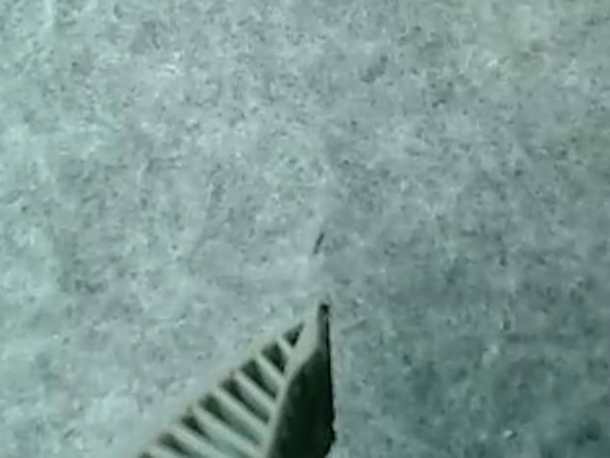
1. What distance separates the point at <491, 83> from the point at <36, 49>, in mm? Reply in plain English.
Going straight from the point at <491, 83> to the point at <36, 49> covers 94 millimeters.
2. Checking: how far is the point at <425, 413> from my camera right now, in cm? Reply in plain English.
The depth of the point at <425, 413> is 15 centimeters.
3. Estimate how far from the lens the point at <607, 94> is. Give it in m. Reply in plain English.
The point at <607, 94> is at a depth of 0.16 meters.
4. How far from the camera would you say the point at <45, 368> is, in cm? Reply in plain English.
From the viewpoint of this photo, the point at <45, 368> is 17 centimeters away.
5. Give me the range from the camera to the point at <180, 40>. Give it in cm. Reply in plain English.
The camera is separated from the point at <180, 40> by 18 centimeters.
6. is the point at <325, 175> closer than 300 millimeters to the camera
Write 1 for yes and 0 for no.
1
